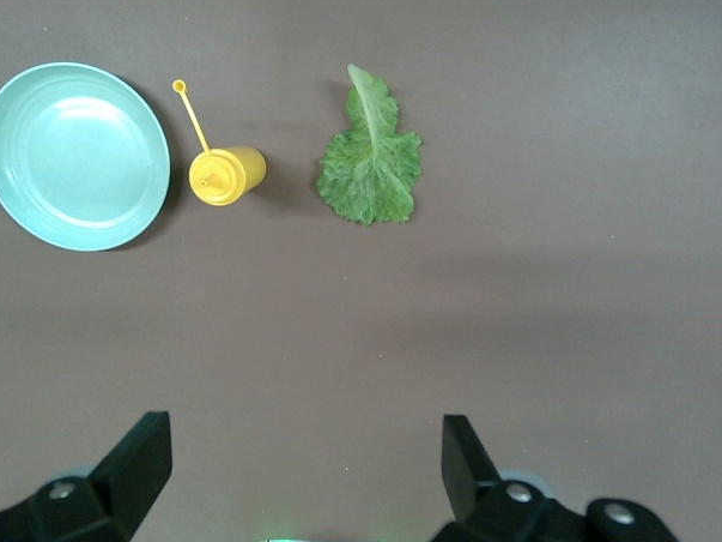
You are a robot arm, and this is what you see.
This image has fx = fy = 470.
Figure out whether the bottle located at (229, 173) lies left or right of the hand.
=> Left, no doubt.
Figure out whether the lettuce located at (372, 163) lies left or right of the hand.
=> Right, no doubt.
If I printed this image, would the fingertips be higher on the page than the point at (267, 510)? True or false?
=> True.
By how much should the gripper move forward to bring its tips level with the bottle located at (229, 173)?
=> The bottle located at (229, 173): 0.228 metres.
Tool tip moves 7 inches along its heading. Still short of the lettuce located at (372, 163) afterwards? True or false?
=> True
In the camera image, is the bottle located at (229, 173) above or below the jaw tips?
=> The bottle located at (229, 173) appears above the jaw tips in the camera image.
